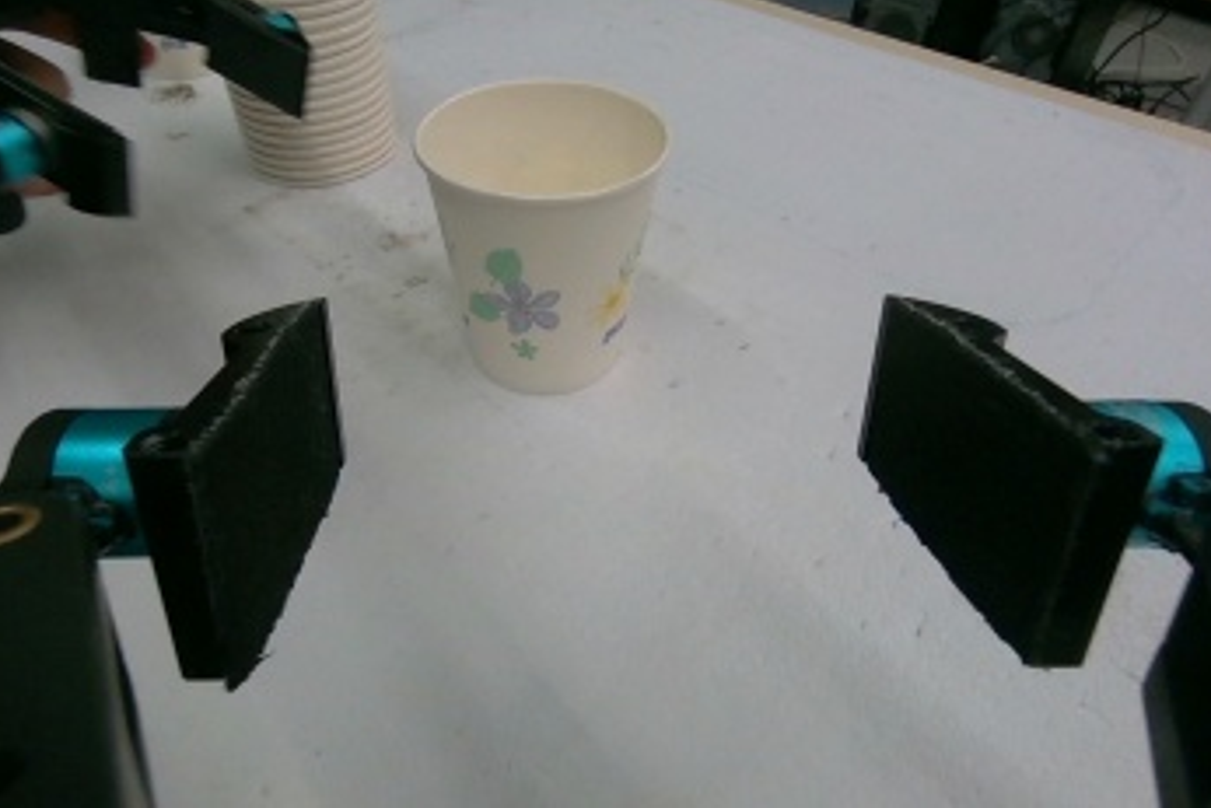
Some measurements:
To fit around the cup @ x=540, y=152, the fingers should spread 0.06 m.
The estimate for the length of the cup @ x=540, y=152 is 0.10 m.
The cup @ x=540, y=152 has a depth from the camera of 0.25 m.
